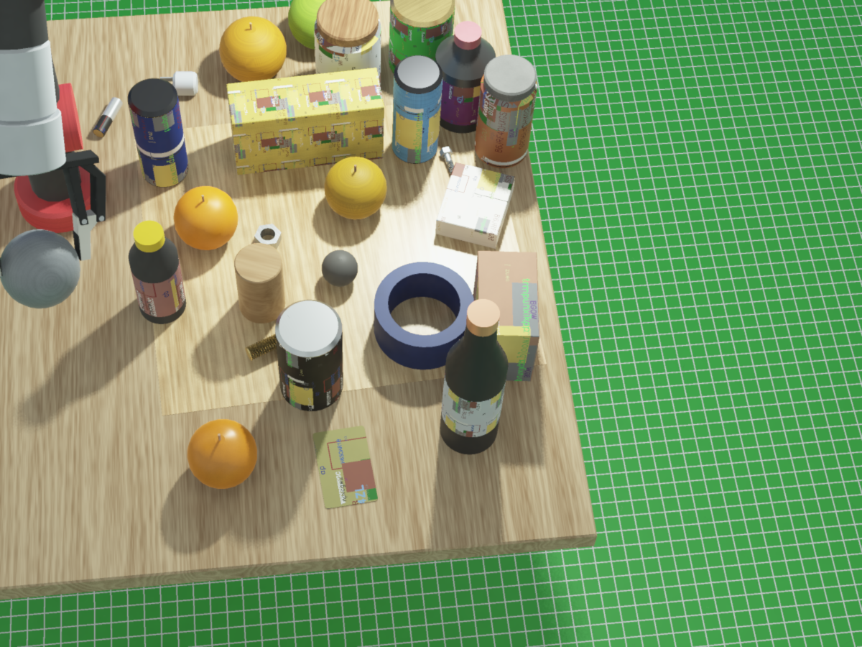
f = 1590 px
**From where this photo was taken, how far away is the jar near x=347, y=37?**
approximately 1.75m

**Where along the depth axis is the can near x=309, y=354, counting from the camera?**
approximately 1.55m

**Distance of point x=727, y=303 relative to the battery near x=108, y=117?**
approximately 1.16m

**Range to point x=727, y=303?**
approximately 2.58m

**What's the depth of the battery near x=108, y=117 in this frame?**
approximately 1.82m

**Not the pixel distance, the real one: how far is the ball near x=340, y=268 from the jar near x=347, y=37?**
approximately 0.26m

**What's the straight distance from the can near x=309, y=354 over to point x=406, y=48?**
approximately 0.45m

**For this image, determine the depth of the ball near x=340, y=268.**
approximately 1.70m

